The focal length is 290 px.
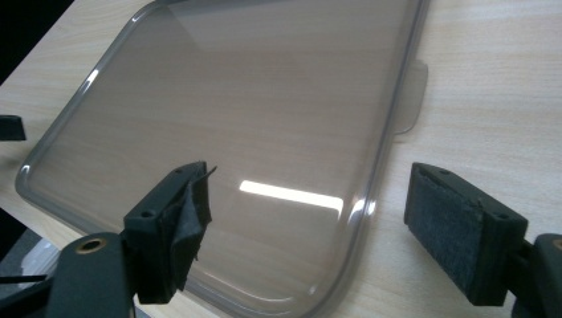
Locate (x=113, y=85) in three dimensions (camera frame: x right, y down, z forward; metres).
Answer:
(-0.169, -0.074, 0.289)

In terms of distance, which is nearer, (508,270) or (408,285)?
(508,270)

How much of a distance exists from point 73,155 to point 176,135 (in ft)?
0.409

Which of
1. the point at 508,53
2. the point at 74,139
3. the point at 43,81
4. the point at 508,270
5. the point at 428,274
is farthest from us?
the point at 43,81

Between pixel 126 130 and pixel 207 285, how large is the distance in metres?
0.160

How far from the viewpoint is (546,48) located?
128mm

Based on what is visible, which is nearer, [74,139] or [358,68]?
[358,68]

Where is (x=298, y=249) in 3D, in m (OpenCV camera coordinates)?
(0.009, 0.043, 0.135)

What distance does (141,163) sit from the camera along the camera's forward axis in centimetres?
21.4

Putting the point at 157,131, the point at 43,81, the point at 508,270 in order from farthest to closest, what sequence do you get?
the point at 43,81, the point at 157,131, the point at 508,270

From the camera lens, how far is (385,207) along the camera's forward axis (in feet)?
0.417

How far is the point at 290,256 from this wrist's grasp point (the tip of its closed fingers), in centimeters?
4.5

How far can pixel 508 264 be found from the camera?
0.206ft

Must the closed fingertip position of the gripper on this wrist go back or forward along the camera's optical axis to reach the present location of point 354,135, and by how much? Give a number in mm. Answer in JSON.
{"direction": "forward", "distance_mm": 37}

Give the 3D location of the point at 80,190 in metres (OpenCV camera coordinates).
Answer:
(-0.163, 0.026, 0.233)

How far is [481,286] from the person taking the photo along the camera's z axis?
0.066 metres

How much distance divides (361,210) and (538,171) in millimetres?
68

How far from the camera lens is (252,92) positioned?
7.75 inches

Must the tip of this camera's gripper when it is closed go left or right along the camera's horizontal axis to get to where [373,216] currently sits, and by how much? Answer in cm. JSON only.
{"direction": "right", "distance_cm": 3.2}

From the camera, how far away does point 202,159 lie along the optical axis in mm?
189

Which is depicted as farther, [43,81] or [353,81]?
[43,81]

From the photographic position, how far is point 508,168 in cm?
11.4

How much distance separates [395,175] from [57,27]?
575 mm

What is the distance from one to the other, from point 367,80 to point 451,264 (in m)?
0.113

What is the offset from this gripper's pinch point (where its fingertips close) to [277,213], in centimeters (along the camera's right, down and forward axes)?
(-1.0, 2.2, 3.5)

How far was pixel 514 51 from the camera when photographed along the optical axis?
133mm

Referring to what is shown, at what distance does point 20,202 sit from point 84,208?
3.90 inches
